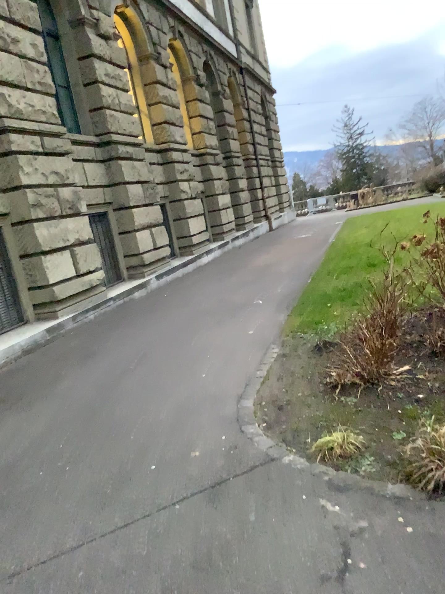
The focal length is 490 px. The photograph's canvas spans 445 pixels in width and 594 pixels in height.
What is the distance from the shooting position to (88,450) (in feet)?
11.5

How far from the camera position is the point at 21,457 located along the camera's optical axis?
3559mm

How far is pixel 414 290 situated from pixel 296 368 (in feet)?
4.03

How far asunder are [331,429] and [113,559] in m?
1.53

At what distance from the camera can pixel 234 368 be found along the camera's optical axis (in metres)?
4.75

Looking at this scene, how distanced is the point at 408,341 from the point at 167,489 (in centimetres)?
220

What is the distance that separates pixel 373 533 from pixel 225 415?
5.50 ft

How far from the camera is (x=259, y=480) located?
2738 mm

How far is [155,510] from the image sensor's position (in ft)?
8.62

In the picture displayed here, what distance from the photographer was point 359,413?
10.9 ft

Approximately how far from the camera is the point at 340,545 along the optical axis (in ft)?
7.01

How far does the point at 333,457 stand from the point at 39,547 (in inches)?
64.5

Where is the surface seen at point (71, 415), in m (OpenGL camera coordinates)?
(-1.27, -1.06, -4.20)

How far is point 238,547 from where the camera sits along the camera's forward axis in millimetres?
2234

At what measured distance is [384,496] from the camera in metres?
2.41

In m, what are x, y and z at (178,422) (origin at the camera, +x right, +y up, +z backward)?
(-0.32, -0.99, -3.72)

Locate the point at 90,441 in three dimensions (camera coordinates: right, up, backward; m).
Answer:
(-0.97, -1.11, -3.65)
